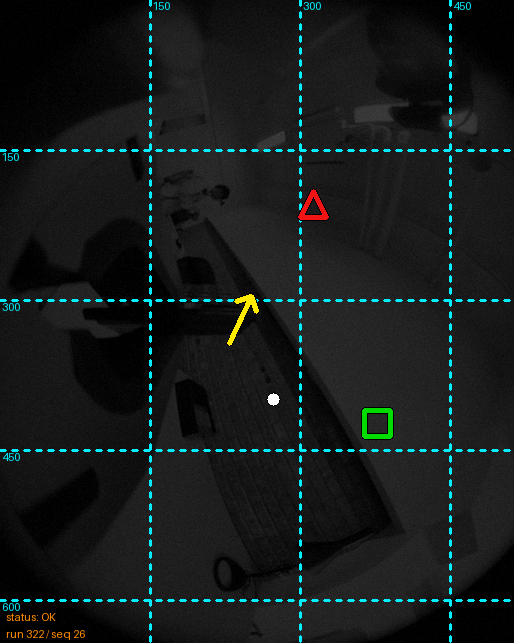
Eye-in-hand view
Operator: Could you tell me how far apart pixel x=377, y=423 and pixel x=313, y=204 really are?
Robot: Around 296.7 centimeters.
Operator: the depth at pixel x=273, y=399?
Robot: Around 74.0 centimeters.
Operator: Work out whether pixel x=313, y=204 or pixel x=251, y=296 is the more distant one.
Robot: Pixel x=313, y=204.
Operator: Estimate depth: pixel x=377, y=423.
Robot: Around 47.9 centimeters.
